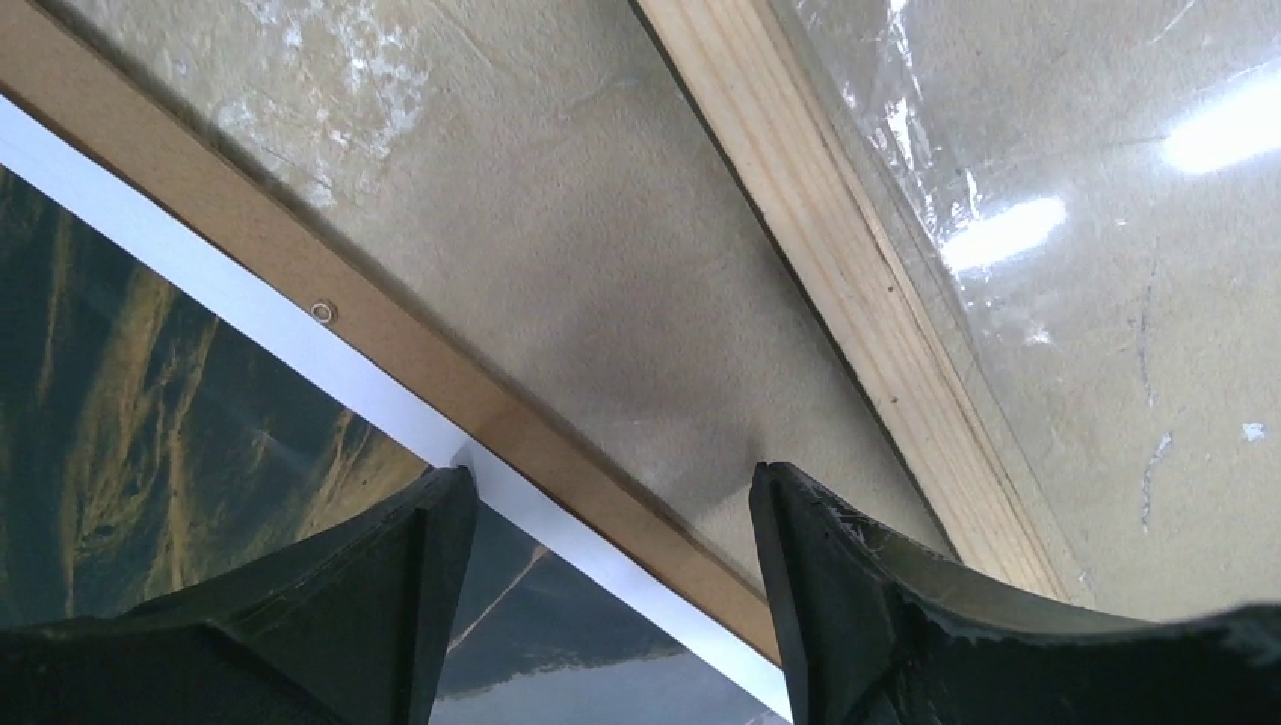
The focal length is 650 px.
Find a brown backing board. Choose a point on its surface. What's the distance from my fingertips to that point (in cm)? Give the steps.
Where the fingertips would meet: pixel (616, 478), depth ≈ 14.8 cm
Brown backing board: pixel (722, 37), depth ≈ 10.1 cm
Forward = object depth − fingertip depth = 10.1 − 14.8 = -4.7 cm
Right of the fingertips ≈ 1.9 cm
Down from the fingertips ≈ -7.7 cm
Total distance = √(forward² + right² + down²) = √((-4.7)² + 1.9² + (-7.7)²) = 9.2 cm
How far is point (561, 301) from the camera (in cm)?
13.7
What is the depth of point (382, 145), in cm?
12.3
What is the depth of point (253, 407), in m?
0.143
